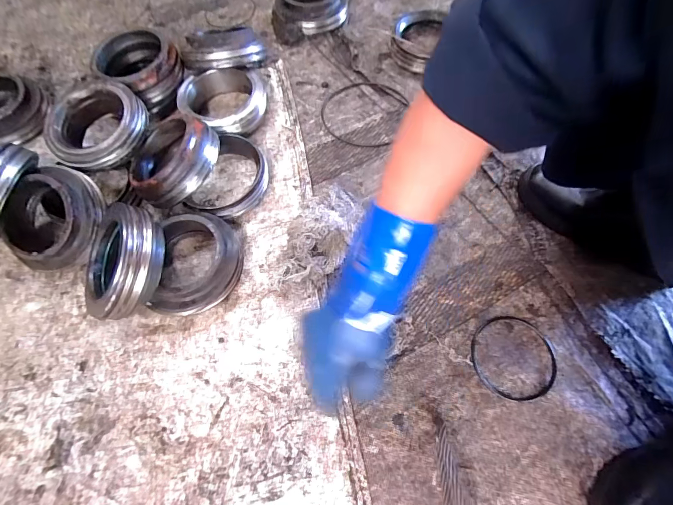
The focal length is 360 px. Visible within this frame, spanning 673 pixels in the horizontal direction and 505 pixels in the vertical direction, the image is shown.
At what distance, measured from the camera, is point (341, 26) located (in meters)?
0.78

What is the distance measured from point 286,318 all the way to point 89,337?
0.931ft

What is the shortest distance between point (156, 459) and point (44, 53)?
0.87m

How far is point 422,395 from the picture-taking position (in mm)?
475

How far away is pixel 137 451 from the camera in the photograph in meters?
0.46

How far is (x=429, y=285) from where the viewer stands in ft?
1.75

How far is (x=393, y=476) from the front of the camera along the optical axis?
436mm

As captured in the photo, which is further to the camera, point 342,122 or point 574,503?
point 342,122

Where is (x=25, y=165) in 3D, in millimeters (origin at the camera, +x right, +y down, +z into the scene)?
(-468, -131, 539)

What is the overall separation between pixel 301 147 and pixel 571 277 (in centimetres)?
48.0

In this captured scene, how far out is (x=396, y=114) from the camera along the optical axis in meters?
0.67

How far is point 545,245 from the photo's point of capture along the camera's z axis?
555 mm

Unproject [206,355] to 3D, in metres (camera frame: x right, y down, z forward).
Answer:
(-0.183, 0.145, 0.504)

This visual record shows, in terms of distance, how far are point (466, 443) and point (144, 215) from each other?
1.690 feet

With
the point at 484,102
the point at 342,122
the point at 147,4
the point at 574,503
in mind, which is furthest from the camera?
the point at 147,4

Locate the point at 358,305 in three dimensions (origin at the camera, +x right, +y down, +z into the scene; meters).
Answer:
(0.022, 0.053, 0.354)

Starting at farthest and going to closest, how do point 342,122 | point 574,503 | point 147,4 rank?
point 147,4 > point 342,122 > point 574,503

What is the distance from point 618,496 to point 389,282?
1.168 feet

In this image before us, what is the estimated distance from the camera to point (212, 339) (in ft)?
1.68

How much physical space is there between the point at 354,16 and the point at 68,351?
835 millimetres

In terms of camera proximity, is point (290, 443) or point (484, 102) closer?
point (484, 102)

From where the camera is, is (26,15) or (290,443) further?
(26,15)

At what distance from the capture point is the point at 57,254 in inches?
20.82
